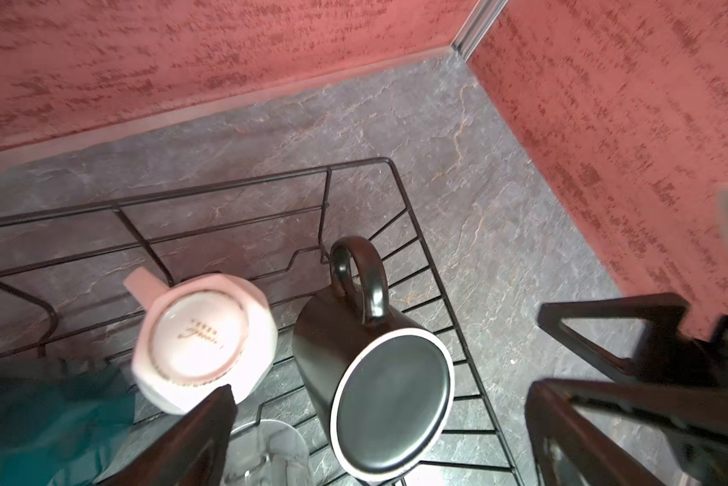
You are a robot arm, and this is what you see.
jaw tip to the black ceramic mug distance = 2.6 in
